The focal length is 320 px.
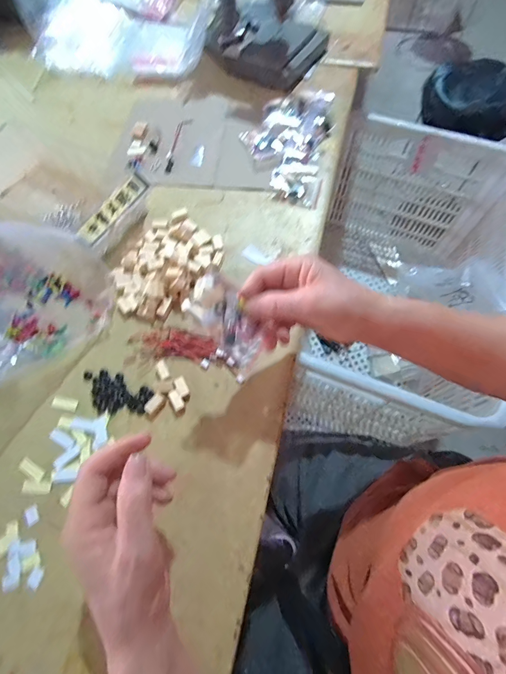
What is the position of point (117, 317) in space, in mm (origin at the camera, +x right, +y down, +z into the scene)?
(-164, -23, 394)

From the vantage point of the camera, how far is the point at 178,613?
0.271m

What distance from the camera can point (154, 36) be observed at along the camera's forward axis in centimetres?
63.4

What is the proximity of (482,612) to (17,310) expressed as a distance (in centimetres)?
52.3

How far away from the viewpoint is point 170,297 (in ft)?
1.297

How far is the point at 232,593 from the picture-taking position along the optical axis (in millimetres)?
278

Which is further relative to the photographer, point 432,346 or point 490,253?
point 490,253

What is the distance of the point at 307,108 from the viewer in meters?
0.543

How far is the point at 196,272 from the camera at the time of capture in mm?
400

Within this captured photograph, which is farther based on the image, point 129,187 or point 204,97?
point 204,97

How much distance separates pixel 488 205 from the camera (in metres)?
0.758

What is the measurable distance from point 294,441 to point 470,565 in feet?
1.248

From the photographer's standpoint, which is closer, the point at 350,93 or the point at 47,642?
the point at 47,642

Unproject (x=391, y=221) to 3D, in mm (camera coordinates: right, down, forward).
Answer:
(389, -325, 913)

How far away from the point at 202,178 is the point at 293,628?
636 millimetres

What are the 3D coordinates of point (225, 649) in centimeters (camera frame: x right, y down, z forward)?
(-2.2, 25.4, 26.3)

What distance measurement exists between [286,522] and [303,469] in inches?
3.88

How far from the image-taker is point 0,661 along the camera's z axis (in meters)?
0.266

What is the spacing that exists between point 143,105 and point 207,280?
0.476m

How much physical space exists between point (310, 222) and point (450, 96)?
3.210 ft

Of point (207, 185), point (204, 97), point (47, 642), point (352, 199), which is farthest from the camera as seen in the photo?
point (352, 199)

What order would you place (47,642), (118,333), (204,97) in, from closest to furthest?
(47,642)
(118,333)
(204,97)

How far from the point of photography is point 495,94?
3.283 ft
